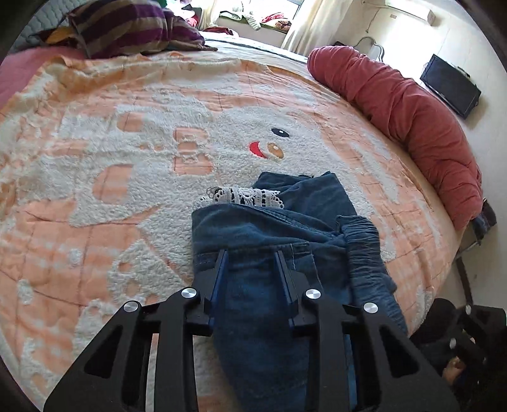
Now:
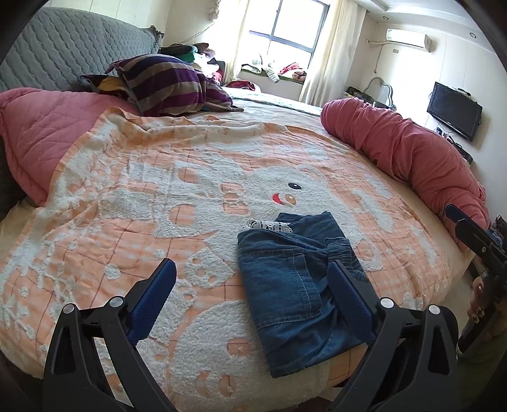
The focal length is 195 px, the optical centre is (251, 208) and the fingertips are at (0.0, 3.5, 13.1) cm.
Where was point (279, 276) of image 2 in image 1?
[269, 306]
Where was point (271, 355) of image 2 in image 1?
out of view
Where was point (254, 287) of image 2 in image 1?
[224, 329]
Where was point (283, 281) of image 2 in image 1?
[276, 319]
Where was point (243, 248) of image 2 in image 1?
[201, 244]
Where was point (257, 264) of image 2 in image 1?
[227, 279]
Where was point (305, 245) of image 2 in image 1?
[308, 233]
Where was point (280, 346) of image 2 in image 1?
out of view
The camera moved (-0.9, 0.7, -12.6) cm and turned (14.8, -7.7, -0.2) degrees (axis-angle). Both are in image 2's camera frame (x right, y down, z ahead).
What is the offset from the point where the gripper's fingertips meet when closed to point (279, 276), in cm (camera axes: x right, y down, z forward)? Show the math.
Same point in image 1: (269, 306)
Lens distortion: small
Corrected for the turn = (269, 306) rotated by (-14.8, 7.7, 0.2) degrees = (302, 384)
Shift in y = 384 − 276 = 108 px
Pixels from centre = 384 − 208 = 176 px
Depth = (focal length × move down − pixels from centre × move ahead) / shift = (195 × 0.7 − 176 × (-12.6)) / 108 = (136.5 − (-2217.6)) / 108 = 2354.1 / 108 = 21.8 cm
Right of the camera ≈ 3.3 cm
Down from the camera ≈ 8.0 cm
From the fingertips = (right, down, depth) − fingertips = (3.3, 8.0, 21.8) − (0.0, 3.5, 13.1) = (3.3, 4.5, 8.7) cm
Would the fingertips close on that exact spot? no
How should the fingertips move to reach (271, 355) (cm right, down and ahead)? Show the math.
Same point in image 1: out of view, so can't triangulate
Depth ≈ 14.7 cm
Right of the camera ≈ 1.9 cm
Down from the camera ≈ 14.0 cm
From the fingertips = (right, down, depth) − fingertips = (1.9, 14.0, 14.7) − (0.0, 3.5, 13.1) = (1.9, 10.5, 1.6) cm
Would the fingertips close on that exact spot? no
